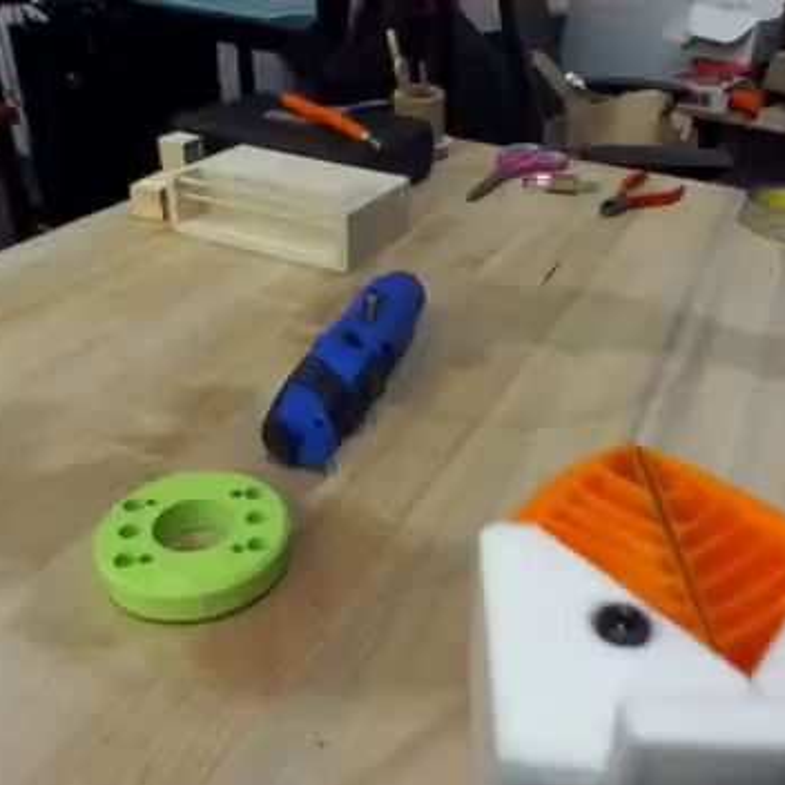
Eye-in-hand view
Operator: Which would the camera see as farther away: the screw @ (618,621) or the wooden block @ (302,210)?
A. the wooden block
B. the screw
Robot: A
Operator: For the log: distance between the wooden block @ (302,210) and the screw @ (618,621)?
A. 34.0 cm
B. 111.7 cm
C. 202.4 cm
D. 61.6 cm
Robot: D
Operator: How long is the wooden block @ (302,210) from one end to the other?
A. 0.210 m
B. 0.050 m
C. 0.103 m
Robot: A
